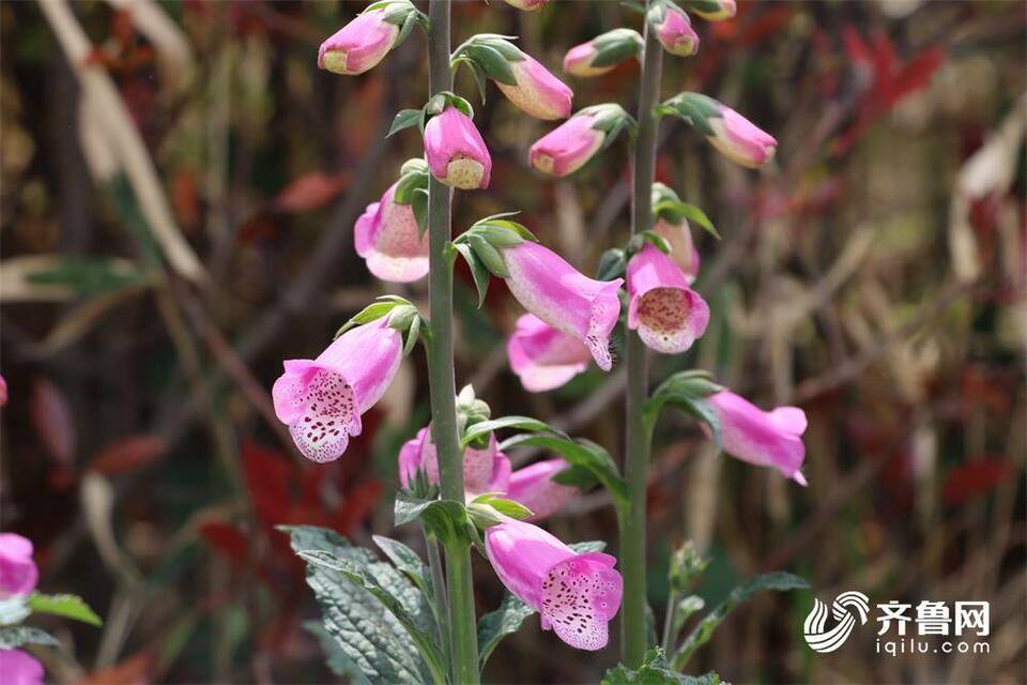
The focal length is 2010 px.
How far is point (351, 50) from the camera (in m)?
0.65
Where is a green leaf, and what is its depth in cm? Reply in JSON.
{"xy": [730, 606], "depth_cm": 72.9}
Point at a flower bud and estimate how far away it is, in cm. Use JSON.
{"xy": [358, 44], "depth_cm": 65.0}
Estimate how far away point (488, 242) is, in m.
0.68
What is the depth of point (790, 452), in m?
0.76
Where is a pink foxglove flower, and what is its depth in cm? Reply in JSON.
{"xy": [337, 389], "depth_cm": 66.7}
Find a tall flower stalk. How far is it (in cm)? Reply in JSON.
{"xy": [637, 375], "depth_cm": 74.4}
